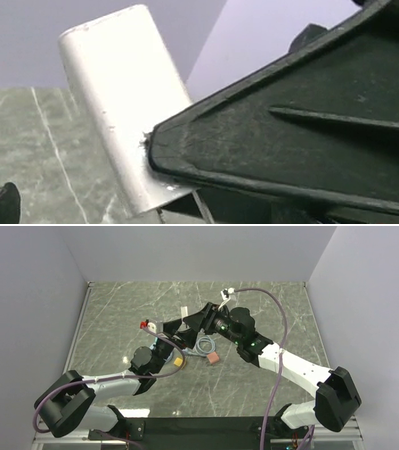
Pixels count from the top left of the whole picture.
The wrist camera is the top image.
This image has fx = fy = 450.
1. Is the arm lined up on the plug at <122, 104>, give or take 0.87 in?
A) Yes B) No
B)
